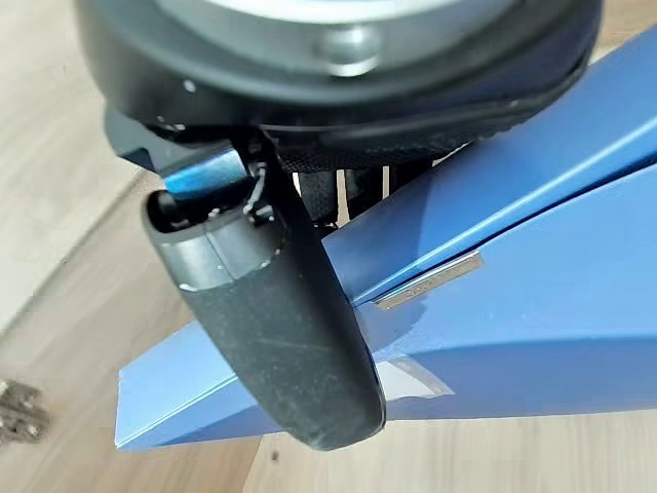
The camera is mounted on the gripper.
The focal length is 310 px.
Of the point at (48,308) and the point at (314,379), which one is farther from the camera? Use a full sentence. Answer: Of the point at (314,379) and the point at (48,308), the more distant from the viewpoint is the point at (48,308).
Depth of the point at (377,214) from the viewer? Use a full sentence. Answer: The z-distance from the camera to the point at (377,214) is 10.0 centimetres.
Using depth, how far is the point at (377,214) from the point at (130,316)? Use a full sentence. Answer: The point at (377,214) and the point at (130,316) sit about 22.9 centimetres from each other.
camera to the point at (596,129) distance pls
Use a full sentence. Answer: The distance between the lens and the point at (596,129) is 6.6 centimetres.
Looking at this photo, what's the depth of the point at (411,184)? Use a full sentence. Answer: Seen from the camera, the point at (411,184) lies at a depth of 9.8 centimetres.
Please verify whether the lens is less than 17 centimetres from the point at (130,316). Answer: Nope
